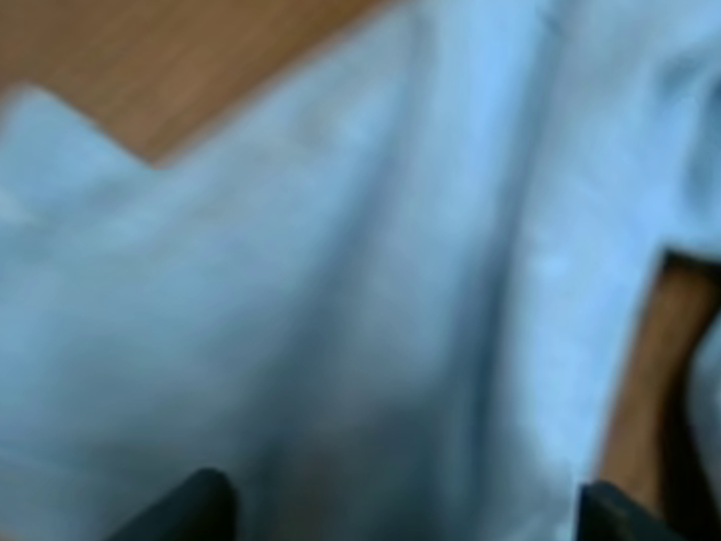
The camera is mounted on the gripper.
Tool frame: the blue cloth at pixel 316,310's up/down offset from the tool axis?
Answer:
Up: 11 mm.
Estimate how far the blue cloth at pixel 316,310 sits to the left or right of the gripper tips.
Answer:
Left: 17 mm.
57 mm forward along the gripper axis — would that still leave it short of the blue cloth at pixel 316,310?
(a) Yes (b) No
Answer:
(b)
